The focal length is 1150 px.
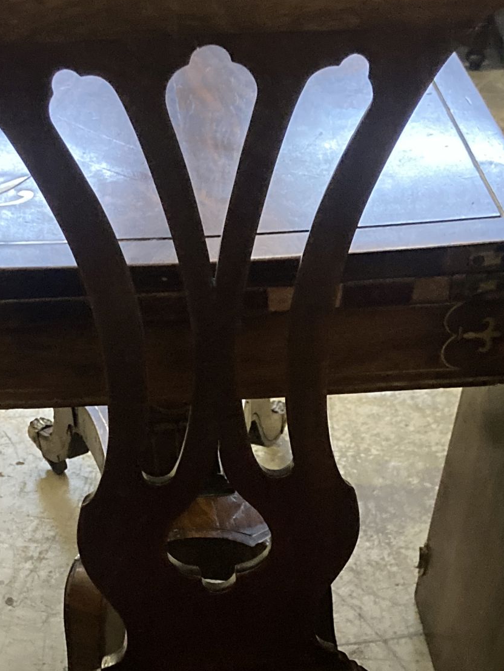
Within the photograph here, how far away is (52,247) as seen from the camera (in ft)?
2.92

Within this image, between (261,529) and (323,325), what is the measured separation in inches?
14.1

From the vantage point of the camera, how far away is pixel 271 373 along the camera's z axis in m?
0.96

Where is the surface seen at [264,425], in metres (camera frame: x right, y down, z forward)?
(0.02, 0.15, 1.89)

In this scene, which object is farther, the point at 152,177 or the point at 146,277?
the point at 146,277

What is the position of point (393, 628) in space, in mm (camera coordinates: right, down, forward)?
(203, 417, 1606)

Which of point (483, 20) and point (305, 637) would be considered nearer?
point (483, 20)

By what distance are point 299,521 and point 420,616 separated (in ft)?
2.87

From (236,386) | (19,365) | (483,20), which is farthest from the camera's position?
(19,365)

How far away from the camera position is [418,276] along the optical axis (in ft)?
2.97

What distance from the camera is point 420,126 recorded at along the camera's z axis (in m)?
1.07

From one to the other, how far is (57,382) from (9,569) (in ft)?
2.80

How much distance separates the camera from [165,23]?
2.04ft

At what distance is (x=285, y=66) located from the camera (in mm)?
650

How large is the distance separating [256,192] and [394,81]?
3.8 inches

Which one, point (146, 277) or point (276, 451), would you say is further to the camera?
point (276, 451)

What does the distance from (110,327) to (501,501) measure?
0.76 m

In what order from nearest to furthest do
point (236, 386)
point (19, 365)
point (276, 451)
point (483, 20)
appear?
point (483, 20) < point (236, 386) < point (19, 365) < point (276, 451)

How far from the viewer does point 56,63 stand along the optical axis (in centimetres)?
63

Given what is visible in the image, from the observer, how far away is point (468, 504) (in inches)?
57.1

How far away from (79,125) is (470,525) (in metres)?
0.71

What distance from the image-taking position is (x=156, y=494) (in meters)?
0.79

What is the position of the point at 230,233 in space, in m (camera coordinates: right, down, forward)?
(-0.01, -0.06, 0.69)
